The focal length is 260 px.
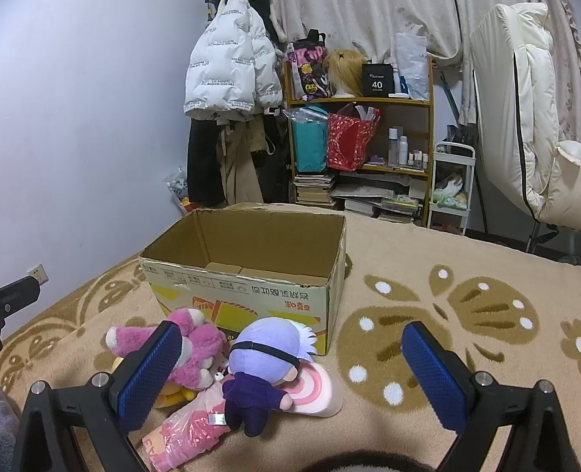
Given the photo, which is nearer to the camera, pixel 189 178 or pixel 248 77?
pixel 248 77

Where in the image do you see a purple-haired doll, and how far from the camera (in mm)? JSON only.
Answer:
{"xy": [266, 369], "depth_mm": 183}

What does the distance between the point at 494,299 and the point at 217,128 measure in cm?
126.4

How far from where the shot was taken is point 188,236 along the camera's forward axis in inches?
15.64

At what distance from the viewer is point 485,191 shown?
3.590 feet

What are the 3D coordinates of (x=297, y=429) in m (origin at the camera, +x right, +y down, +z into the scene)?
(0.007, 0.185, 0.200)

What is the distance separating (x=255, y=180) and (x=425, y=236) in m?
0.980

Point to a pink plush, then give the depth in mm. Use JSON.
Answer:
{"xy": [192, 348], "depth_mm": 210}

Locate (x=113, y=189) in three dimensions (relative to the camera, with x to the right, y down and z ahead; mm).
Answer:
(-873, -243, 1066)

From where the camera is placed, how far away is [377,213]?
1.266 metres

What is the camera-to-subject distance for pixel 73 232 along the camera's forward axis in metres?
0.917

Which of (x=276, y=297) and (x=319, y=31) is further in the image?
(x=319, y=31)

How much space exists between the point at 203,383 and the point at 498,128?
1.111 meters

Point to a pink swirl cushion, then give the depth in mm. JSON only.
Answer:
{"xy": [314, 393], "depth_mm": 192}

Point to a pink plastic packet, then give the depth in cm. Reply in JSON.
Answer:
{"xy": [187, 437], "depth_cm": 16.4}

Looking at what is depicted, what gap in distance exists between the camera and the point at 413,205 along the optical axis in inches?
45.33

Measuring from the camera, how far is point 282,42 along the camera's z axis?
1163 millimetres

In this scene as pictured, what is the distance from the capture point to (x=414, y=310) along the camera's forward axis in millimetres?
327

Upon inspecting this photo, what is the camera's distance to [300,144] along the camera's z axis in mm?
1194

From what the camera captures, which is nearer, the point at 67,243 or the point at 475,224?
the point at 67,243

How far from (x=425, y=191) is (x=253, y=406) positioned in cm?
121.5
